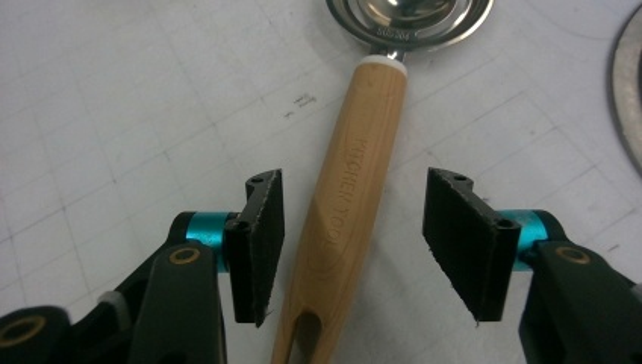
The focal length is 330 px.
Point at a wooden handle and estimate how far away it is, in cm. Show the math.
Position in the image: (341, 213)
Edges: (315, 314), (383, 56)
Size in pixels = √((383 - 315)² + (314 - 56)²) = 267 px
Real size ≈ 9.4 cm
Depth = focal length × real size / size in pixels = 330 × 9.4 / 267 = 11.6 cm
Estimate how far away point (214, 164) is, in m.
0.14
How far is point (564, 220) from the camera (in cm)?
11.7
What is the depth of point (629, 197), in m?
0.12
